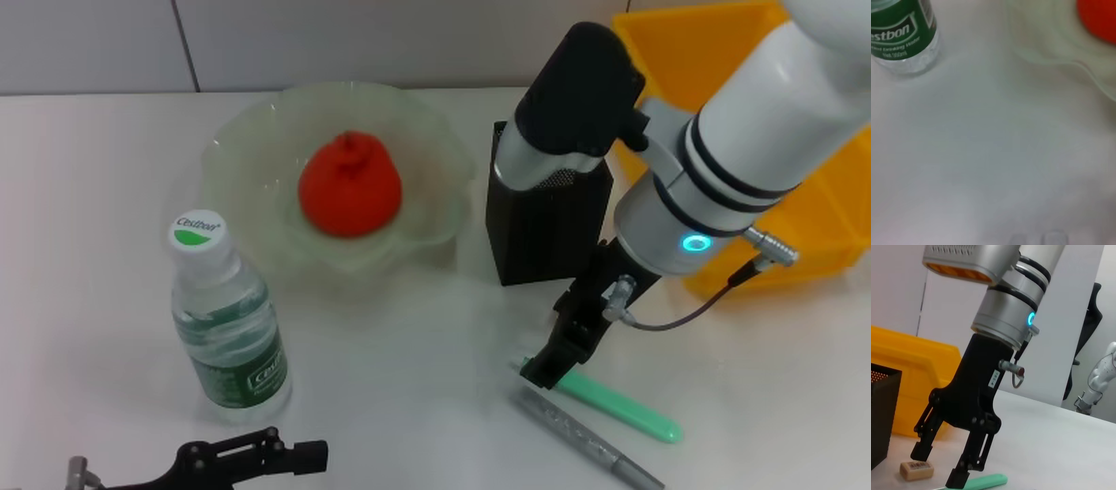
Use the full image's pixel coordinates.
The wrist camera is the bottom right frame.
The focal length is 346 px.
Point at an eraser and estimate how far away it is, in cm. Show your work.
Position in the image: (916, 471)
Edge pixels: (899, 472), (933, 467)
Apparent size = √((933 − 899)² + (472 − 467)²) = 34 px
True size ≈ 3.7 cm
Distance from the camera = focal length × true size ÷ apparent size = 346 × 3.7 ÷ 34 = 37.7 cm
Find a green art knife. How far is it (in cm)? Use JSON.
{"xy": [969, 487], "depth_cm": 37.8}
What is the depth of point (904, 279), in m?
0.779
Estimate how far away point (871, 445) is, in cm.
36.9
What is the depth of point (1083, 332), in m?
2.167
